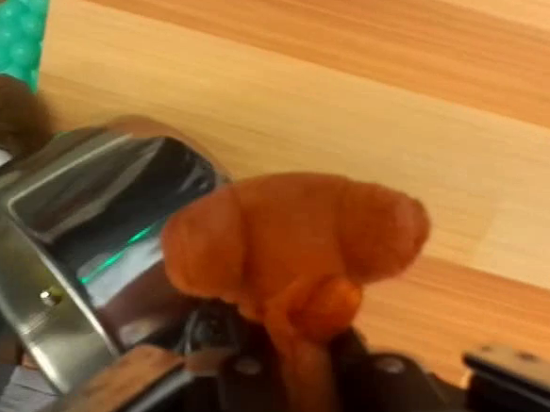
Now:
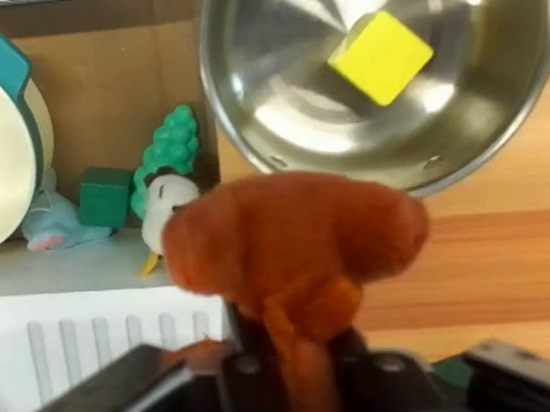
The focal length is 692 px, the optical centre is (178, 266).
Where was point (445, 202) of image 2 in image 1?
hidden
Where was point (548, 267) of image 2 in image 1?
[384, 308]
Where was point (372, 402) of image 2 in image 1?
on the gripper
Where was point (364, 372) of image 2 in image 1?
on the gripper
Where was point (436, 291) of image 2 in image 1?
hidden
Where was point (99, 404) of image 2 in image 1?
on the gripper
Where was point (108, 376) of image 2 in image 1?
on the gripper
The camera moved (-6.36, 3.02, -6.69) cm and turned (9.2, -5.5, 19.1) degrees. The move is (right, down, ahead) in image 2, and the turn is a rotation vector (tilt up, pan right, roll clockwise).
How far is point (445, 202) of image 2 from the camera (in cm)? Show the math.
Same point in image 1: hidden, so can't triangulate
Estimated depth ≈ 35.9 cm
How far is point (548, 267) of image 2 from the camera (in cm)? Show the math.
Same point in image 1: (384, 308)
Lens distortion: small
Without the rotation = (384, 308) rotated by (-9.2, 5.5, -19.1) degrees = (483, 337)
Disparity in y = 337 − 267 = 70 px
Pixels from centre = 337 − 266 = 71 px
Depth = (focal length × move down − pixels from centre × move ahead) / disparity = (692 × 3.02 − 71 × (-6.69)) / 70 = (2089.84 − (-474.99)) / 70 = 2564.83 / 70 = 36.6 cm
